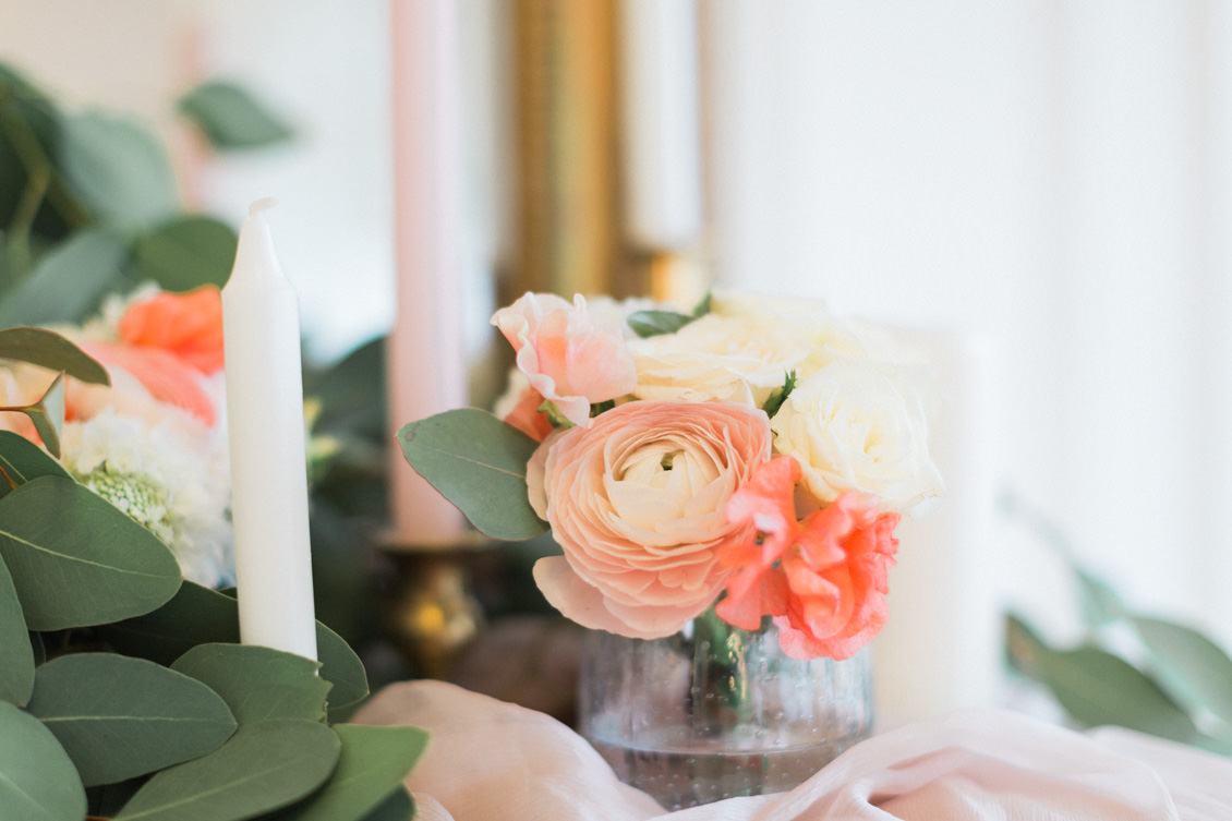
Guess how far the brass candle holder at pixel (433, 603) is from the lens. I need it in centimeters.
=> 57
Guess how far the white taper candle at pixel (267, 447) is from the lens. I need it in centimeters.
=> 39
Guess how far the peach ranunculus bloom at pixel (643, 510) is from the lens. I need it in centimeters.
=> 39
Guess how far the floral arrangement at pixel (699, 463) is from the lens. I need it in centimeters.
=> 40
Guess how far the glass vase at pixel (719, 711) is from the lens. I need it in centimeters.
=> 42
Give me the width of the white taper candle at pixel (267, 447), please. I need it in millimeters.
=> 20
